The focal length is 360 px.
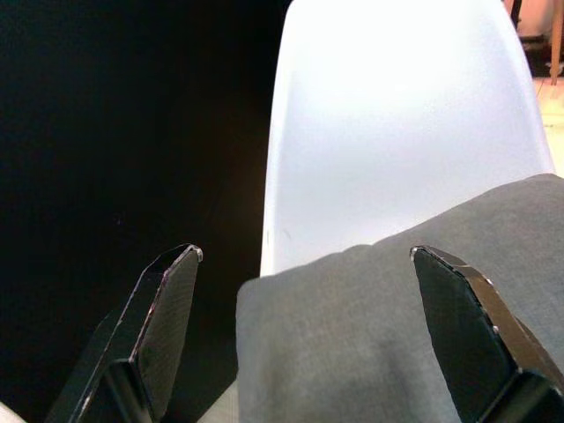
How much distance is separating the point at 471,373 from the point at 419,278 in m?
0.036

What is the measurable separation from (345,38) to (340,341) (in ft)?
1.144

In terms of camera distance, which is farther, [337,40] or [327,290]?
[337,40]

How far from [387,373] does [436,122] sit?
0.331m

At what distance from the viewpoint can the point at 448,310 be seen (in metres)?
0.091

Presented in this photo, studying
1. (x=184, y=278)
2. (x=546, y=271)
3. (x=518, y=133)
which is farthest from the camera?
(x=518, y=133)

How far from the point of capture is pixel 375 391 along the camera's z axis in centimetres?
22.5

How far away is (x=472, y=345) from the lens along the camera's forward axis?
79 mm

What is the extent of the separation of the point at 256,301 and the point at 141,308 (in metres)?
0.258

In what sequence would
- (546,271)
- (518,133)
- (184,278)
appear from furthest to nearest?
(518,133)
(546,271)
(184,278)

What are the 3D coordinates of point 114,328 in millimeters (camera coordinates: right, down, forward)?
(-35, 24, 73)

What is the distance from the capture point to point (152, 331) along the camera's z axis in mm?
75

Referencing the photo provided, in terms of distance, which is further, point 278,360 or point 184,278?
point 278,360

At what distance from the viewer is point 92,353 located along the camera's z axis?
6.9 centimetres

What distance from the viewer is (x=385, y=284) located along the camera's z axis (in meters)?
0.287

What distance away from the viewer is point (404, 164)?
0.470 meters

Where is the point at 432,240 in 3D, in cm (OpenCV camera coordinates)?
(11.7, 2.3, 28.3)

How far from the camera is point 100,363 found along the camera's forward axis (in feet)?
0.219

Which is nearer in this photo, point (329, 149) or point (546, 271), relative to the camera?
point (546, 271)

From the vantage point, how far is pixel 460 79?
0.430 m

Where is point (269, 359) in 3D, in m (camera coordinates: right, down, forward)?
(-0.011, 0.110, 0.268)

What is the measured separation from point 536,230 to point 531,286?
0.060 meters
